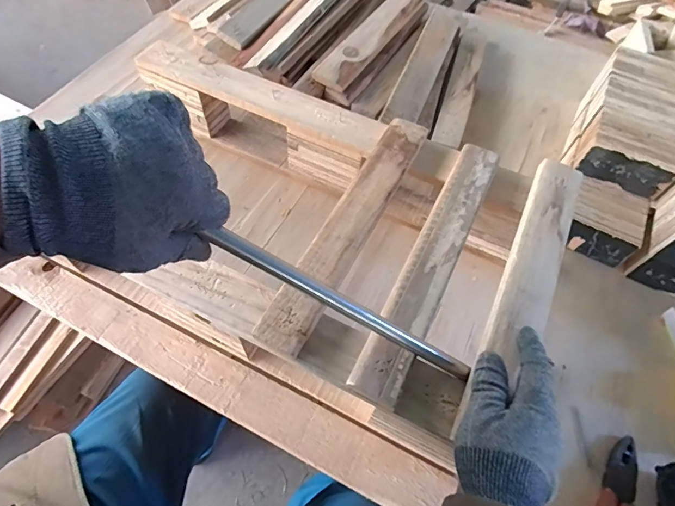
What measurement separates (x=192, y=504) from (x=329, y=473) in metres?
0.680

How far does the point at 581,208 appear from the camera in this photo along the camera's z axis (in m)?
0.593

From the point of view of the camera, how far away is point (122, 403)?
0.558 meters

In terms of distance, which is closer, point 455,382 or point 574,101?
point 455,382

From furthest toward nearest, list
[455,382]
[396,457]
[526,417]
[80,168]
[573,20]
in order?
1. [573,20]
2. [396,457]
3. [455,382]
4. [526,417]
5. [80,168]

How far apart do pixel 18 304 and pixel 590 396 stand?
1257mm

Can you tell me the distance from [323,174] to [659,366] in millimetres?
518

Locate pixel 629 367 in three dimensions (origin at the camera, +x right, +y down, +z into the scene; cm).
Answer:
(37.1, 14.6, 52.9)

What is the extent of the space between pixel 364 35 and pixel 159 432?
736 mm

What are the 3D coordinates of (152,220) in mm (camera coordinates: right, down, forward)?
(-112, -20, 246)

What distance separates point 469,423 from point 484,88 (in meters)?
0.698

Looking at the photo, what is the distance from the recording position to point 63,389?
975mm

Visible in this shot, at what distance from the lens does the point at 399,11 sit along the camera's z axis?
0.826 meters

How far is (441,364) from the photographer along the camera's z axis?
39.4 centimetres

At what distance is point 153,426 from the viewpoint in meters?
0.547

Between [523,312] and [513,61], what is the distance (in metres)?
0.694

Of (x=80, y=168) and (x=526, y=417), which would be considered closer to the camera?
(x=80, y=168)

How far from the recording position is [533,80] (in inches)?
33.43

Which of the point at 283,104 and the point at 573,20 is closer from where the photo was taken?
the point at 283,104

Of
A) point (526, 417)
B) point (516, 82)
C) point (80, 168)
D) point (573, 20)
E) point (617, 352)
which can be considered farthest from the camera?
point (573, 20)

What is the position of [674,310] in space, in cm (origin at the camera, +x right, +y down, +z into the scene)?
(44.8, 7.6, 55.4)

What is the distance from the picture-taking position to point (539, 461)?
309 mm

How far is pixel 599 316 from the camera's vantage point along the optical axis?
565 millimetres
